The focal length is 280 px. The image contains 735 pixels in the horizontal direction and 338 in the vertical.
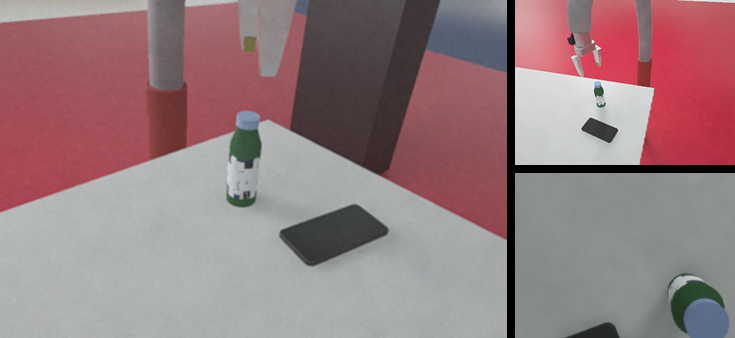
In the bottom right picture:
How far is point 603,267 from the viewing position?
0.324 m

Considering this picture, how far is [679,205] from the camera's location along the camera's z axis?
1.025ft

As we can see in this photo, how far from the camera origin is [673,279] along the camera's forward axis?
31.1 centimetres

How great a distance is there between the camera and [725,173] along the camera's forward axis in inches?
12.03

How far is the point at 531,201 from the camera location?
1.084 feet

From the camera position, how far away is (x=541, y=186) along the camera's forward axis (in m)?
0.329

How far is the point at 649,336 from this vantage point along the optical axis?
12.63 inches
